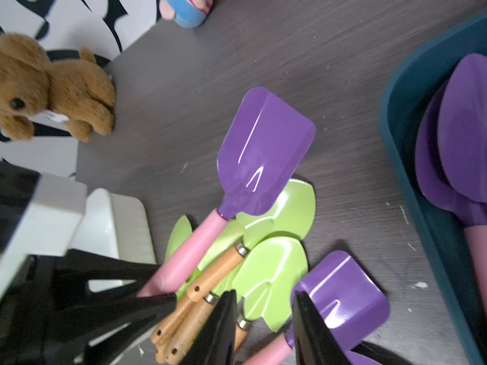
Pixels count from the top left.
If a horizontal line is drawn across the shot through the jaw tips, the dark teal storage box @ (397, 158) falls above it.
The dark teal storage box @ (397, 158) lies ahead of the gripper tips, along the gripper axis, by 0.068 meters.
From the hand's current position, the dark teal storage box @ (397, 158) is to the right.
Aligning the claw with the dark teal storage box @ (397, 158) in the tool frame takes 0.086 meters right and 0.041 meters up.
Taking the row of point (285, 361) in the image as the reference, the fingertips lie above it.
